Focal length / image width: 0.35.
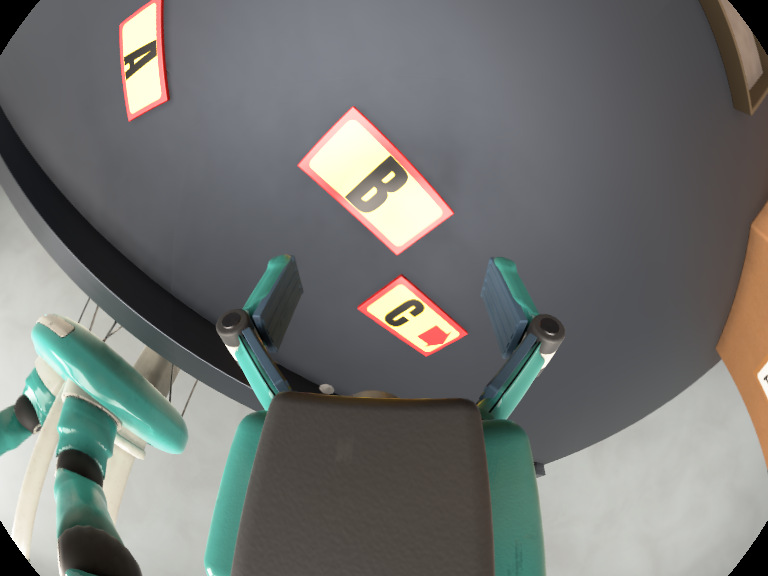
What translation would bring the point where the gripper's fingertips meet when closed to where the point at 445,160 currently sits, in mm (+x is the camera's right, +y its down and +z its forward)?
(37, -76, 25)

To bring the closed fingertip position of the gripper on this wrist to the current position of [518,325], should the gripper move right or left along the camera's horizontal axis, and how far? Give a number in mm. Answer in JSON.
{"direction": "right", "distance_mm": 47}

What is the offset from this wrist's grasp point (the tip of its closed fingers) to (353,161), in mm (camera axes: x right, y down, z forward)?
(-23, -74, 25)

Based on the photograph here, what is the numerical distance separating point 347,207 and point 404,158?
0.052 m

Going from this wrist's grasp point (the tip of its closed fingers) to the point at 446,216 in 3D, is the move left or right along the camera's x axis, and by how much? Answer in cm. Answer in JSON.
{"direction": "right", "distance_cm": 4.0}

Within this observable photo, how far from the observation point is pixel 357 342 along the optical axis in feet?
0.927

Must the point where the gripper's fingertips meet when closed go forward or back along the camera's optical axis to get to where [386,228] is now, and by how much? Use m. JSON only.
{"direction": "forward", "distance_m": 0.056}

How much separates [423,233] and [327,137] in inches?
3.74

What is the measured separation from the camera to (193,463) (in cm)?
100.5

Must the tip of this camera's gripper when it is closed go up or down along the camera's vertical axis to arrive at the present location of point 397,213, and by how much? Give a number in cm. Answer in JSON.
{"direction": "up", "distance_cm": 4.5}

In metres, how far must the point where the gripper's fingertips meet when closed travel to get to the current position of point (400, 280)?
0.086

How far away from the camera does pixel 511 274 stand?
0.113 m

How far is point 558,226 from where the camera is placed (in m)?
0.183

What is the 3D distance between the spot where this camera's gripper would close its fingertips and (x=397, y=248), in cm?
7.0

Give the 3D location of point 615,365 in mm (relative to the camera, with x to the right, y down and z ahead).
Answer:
(379, 127, 316)

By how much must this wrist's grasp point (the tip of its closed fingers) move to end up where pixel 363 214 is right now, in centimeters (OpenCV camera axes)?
(-1.8, -4.5, 4.9)

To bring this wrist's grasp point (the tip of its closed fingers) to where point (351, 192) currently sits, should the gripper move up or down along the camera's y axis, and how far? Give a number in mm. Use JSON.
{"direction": "up", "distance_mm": 58}

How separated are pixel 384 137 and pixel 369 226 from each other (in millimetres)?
65

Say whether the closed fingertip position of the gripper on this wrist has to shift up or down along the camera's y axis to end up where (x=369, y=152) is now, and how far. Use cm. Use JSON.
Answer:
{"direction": "up", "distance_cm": 7.9}

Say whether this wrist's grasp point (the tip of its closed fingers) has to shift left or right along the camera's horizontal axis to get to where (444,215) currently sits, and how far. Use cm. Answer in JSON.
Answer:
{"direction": "right", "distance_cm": 3.9}
